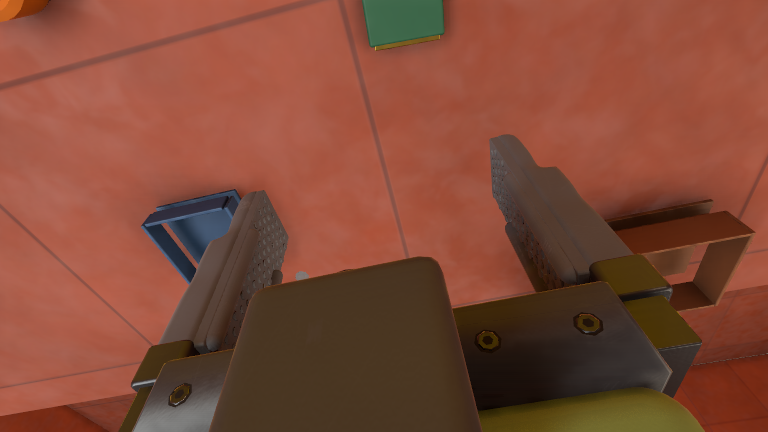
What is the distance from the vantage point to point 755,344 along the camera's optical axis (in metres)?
1.926

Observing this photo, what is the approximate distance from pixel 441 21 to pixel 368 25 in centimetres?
4.3

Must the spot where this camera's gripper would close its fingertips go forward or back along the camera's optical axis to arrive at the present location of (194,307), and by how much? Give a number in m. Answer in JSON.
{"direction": "back", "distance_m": 0.053}

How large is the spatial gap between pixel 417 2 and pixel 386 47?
0.029m

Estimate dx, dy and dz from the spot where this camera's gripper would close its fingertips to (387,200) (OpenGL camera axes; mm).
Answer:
(4, 2, -140)

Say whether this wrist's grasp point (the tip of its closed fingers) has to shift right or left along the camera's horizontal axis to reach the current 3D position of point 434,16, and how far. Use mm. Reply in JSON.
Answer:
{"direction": "right", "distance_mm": 31}

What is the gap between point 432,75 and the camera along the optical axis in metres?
0.239

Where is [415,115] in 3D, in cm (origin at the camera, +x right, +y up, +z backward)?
(2.2, 7.1, -25.5)

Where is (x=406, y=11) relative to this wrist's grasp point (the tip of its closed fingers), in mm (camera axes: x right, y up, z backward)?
(14, 107, -50)

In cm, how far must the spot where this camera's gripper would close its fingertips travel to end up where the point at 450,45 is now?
12.7

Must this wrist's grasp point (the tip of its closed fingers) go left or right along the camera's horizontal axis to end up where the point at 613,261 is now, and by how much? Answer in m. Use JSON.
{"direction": "right", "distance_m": 0.054}

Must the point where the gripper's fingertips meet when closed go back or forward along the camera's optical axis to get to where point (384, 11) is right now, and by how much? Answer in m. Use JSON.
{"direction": "forward", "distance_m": 0.050}

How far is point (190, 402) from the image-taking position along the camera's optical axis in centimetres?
7.0

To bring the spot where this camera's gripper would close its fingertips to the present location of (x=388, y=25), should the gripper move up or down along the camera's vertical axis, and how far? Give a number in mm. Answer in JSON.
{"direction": "up", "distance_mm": 101}

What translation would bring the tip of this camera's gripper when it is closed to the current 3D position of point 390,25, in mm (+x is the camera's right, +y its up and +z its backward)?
(5, 101, -54)

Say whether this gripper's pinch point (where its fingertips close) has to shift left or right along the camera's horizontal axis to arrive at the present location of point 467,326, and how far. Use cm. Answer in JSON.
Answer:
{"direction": "right", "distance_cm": 1.7}

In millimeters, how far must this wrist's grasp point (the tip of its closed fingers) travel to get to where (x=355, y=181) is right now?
130

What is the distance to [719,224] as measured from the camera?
11.29 inches

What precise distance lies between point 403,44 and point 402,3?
0.022m

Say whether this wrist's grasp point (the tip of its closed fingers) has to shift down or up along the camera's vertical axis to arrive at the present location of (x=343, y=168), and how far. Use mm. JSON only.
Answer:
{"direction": "up", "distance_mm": 26}
